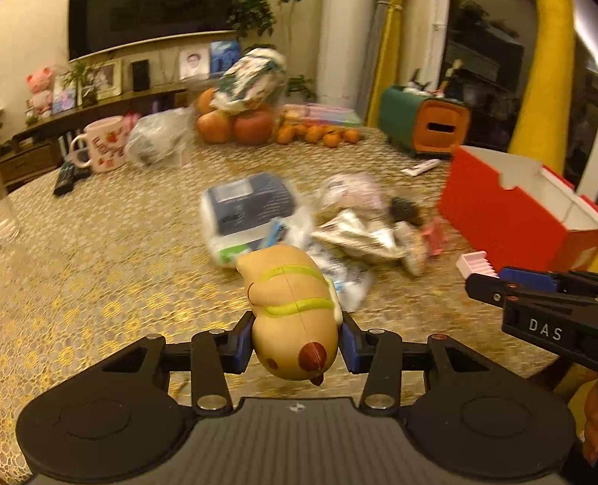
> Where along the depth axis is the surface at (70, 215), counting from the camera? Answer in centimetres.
approx. 34.5 centimetres
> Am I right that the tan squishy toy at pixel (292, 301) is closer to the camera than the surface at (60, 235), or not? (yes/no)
yes
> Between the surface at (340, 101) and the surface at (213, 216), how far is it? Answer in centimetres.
approx. 168.3 centimetres
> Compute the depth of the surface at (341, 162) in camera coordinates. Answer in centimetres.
approx. 52.7 centimetres
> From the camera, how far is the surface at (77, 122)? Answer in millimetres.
approx. 1272 millimetres
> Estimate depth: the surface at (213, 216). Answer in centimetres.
approx. 26.1 centimetres
